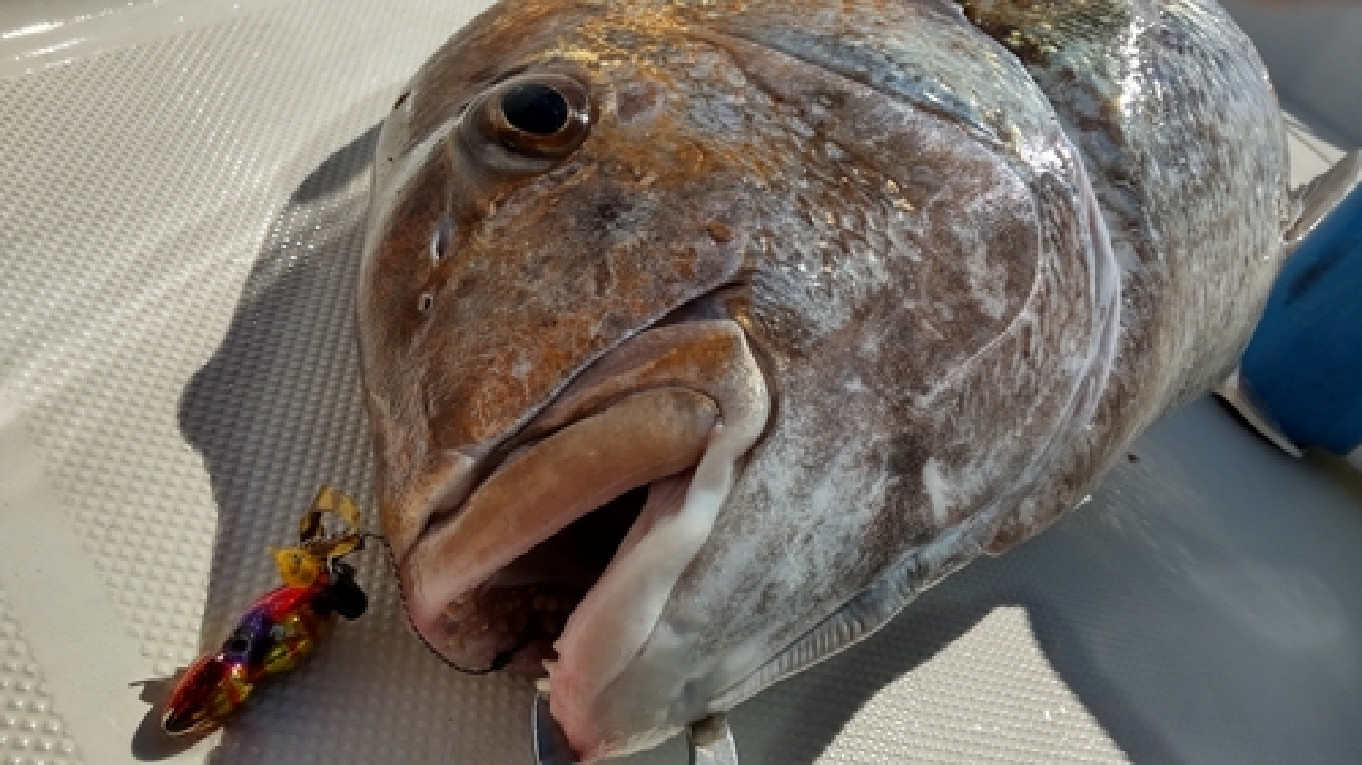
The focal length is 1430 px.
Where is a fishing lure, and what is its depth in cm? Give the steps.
Location: (276, 622)
Edges: (183, 733), (358, 507)
Size in the image = √((358 − 183)² + (733 − 507)²) = 286 px
True size ≈ 6.5 cm
Distance from the camera = focal length × true size ÷ size in the image = 1430 × 6.5 ÷ 286 = 32.5 cm
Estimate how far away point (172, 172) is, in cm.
47.2
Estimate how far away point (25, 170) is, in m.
0.45
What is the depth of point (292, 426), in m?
0.39
